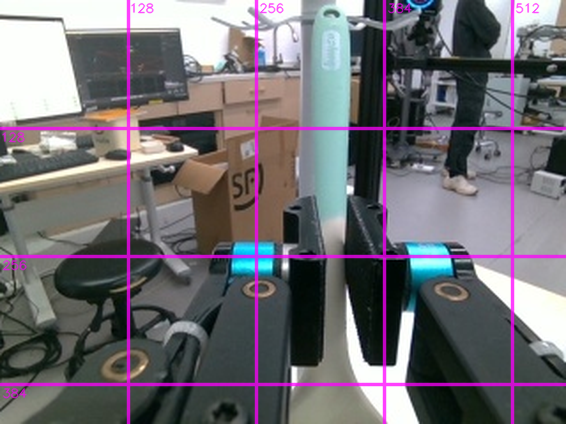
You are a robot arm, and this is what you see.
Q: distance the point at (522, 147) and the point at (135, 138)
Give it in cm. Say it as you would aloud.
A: Four hundred thirty-nine centimetres
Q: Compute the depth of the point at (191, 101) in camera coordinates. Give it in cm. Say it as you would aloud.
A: Two hundred eighty-four centimetres
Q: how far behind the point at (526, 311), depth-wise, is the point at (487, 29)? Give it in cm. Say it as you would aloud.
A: Two hundred thirty-one centimetres
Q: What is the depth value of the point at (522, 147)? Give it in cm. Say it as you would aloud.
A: Four hundred thirty-seven centimetres
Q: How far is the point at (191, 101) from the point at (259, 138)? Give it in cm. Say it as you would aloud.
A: One hundred sixteen centimetres
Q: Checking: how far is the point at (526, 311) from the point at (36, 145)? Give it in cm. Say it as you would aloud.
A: One hundred ninety-one centimetres
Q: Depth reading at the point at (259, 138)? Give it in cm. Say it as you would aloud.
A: One hundred ninety-one centimetres
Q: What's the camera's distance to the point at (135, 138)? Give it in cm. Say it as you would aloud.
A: One hundred sixty-six centimetres
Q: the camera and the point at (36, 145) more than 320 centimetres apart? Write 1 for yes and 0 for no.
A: 0
